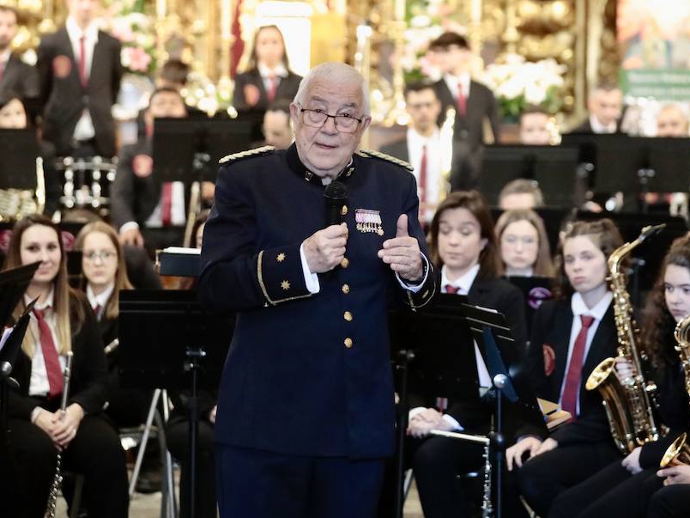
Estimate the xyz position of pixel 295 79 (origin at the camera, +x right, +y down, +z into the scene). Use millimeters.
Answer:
(-316, -1148, 10658)

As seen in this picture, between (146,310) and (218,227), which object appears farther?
(146,310)

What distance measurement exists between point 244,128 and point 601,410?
13.2ft

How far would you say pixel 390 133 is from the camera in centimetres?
1036

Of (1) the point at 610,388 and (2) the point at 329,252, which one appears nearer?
(2) the point at 329,252

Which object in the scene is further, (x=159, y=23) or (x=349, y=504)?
(x=159, y=23)

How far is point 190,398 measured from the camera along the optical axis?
6.19m

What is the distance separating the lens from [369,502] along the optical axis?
4.28 m

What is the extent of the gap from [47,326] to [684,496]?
2744 mm

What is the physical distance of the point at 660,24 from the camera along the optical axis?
13.1 m

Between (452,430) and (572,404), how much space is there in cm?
48

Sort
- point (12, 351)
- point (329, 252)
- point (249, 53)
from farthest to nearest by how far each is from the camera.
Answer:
point (249, 53) > point (12, 351) > point (329, 252)

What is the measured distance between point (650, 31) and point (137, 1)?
4.04 meters

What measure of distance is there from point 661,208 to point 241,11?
4654mm

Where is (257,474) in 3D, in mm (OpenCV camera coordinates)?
(-220, 543, 4221)

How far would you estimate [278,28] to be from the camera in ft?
37.2

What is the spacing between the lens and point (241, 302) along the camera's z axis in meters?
4.14

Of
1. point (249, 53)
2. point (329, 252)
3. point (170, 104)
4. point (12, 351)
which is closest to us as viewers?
point (329, 252)

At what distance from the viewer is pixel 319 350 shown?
4183 mm

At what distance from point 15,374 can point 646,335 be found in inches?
96.1

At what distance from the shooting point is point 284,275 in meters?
4.06

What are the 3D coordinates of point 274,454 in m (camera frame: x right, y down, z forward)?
(-0.18, 0.49, 4.20)

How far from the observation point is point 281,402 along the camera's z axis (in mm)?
4182
